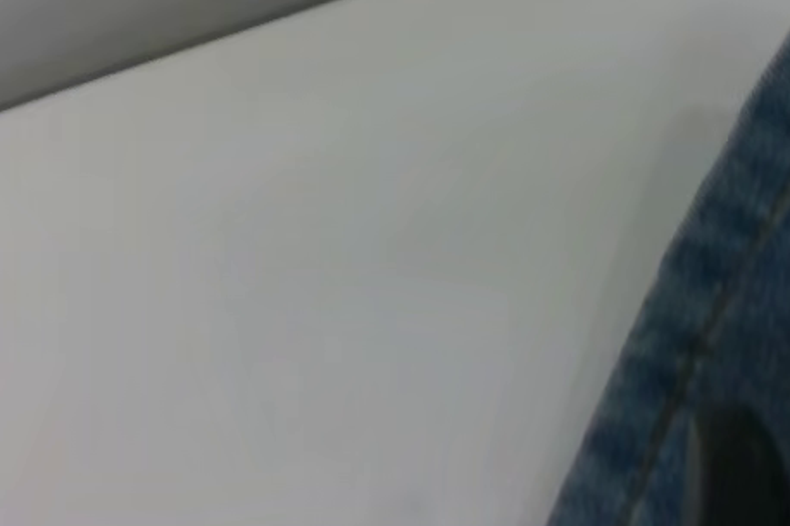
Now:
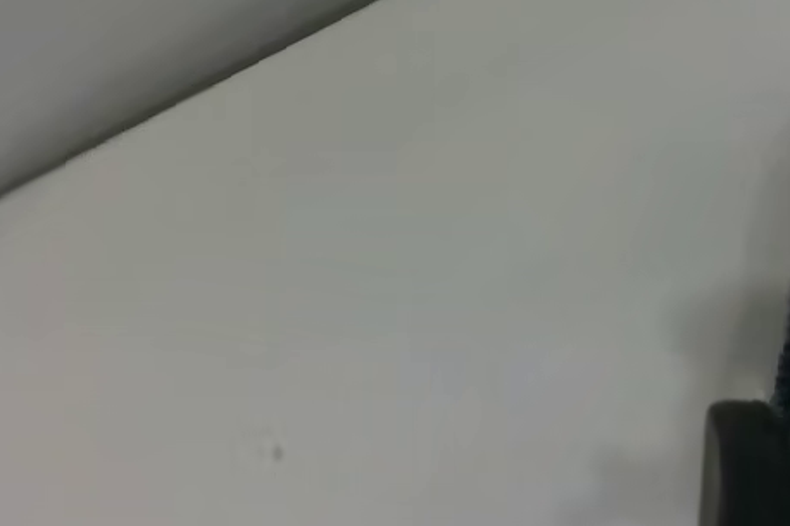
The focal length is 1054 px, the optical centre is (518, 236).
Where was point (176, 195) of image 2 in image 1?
out of view
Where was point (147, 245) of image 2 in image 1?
out of view
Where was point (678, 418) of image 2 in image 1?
out of view
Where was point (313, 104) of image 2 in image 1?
out of view
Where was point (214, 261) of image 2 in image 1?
out of view
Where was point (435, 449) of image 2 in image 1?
out of view
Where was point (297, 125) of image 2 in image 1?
out of view
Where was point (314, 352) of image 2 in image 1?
out of view
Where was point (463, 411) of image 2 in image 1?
out of view
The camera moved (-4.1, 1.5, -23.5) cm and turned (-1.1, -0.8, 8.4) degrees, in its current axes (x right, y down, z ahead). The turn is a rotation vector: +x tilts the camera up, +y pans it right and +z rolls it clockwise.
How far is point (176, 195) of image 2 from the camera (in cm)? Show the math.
Match in image 1: out of view, so can't triangulate
Depth ≈ 49.0 cm
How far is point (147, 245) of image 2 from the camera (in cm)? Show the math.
Match in image 1: out of view, so can't triangulate
Depth ≈ 48.9 cm
